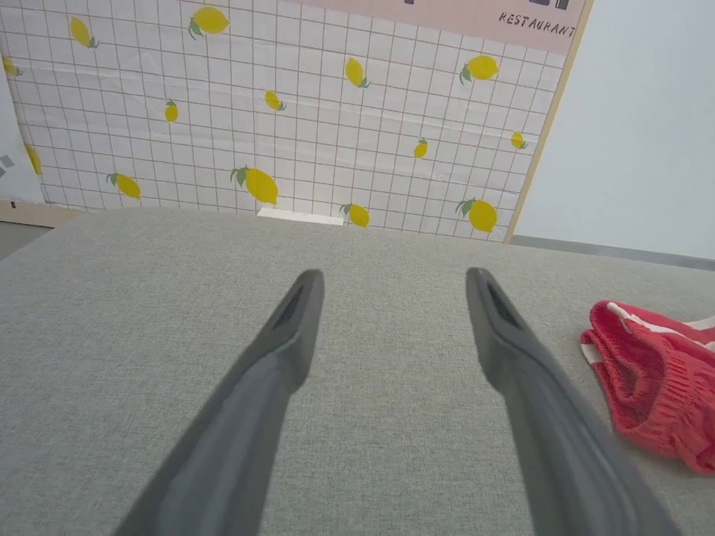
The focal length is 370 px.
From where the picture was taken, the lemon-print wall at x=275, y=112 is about 84.0 cm away.
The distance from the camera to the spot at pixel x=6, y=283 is 31.5 cm.
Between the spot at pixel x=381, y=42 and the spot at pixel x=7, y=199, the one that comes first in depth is the spot at pixel x=381, y=42.
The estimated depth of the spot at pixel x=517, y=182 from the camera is 90.9 cm.
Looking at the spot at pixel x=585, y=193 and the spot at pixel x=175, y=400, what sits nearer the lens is the spot at pixel x=175, y=400.
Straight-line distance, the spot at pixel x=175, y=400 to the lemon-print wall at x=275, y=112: 76.3 cm.
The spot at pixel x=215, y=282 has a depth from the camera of 32.2 cm.
